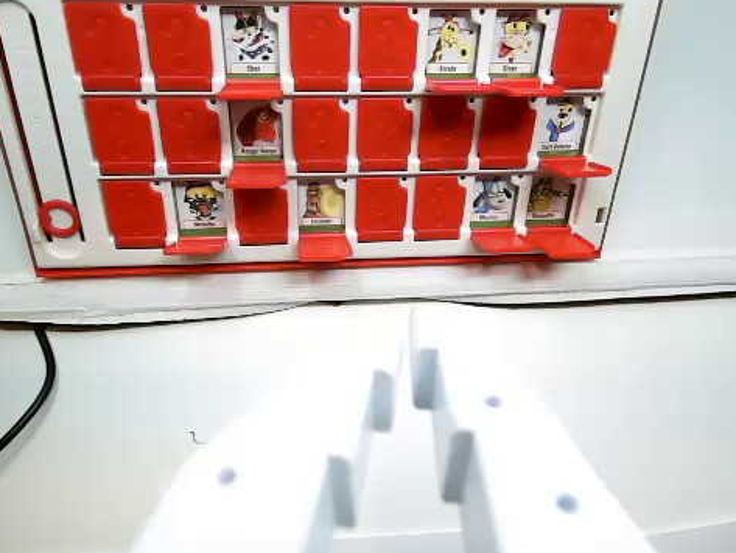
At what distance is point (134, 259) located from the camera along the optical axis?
283 millimetres

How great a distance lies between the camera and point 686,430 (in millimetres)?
303

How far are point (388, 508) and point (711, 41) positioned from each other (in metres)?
0.315

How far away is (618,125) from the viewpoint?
285 mm

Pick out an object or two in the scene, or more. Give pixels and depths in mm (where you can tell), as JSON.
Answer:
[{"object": "red ring slider", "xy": [59, 217]}, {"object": "raised white ledge", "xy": [719, 278], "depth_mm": 338}, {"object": "bare white tabletop", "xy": [705, 399], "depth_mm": 312}, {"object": "black cable", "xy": [17, 427]}]

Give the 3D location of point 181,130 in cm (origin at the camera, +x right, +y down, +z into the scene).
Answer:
(-9.0, -7.1, 25.7)

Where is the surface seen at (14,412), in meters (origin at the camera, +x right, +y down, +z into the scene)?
(-0.179, 0.069, 0.269)

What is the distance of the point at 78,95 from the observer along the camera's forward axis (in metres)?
0.244

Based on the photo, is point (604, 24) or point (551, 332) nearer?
point (604, 24)

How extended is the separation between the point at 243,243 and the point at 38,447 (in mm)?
142

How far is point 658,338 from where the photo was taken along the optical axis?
32.7 cm

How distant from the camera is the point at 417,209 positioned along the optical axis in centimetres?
29.2

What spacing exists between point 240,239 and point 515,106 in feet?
0.517

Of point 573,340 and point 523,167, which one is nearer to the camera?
point 523,167

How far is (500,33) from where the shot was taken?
264 mm

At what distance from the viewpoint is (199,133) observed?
0.259 meters

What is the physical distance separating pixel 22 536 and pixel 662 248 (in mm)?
381

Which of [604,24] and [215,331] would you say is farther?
[215,331]
